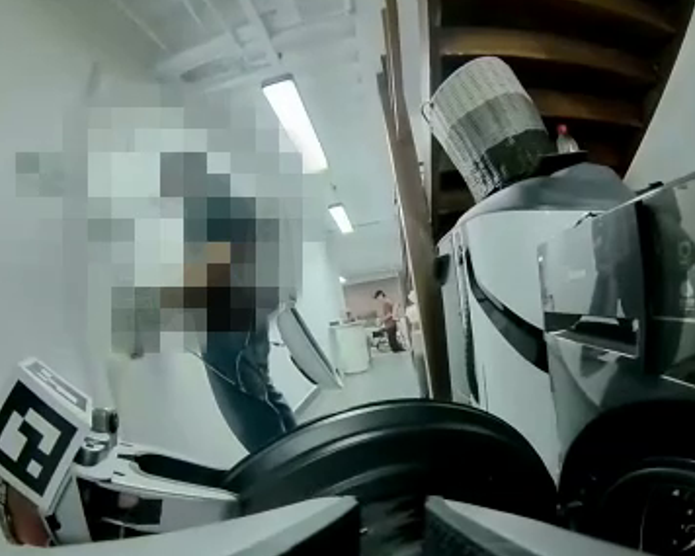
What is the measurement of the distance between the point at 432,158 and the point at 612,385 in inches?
54.76

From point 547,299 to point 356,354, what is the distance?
408.5cm

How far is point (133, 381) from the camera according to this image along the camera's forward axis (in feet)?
3.450

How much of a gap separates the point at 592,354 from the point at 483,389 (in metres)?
0.591

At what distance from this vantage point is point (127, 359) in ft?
3.444

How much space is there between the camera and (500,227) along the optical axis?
2.189ft

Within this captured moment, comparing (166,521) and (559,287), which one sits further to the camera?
(559,287)

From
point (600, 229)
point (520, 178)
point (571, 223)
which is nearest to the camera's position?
point (600, 229)

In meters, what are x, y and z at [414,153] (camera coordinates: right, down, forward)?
(0.371, -0.744, 1.711)

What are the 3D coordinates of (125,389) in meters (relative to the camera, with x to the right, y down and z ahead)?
(-0.898, 0.383, 1.006)

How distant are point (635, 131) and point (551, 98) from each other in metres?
0.590

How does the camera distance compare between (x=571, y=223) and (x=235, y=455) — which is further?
(x=235, y=455)

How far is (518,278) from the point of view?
0.621 metres

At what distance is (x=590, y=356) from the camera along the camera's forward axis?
231mm

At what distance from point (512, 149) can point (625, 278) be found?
0.792 metres

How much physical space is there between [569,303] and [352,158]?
325.2 centimetres

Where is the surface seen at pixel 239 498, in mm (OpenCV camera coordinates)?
(-80, 143, 161)

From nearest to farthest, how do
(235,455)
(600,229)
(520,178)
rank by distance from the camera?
(600,229) → (520,178) → (235,455)

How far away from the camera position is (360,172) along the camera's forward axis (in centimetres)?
356.6

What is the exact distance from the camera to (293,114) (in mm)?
2010

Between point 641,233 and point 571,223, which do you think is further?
point 571,223

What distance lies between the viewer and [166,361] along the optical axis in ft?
4.110

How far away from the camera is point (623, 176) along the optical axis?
1.311 m
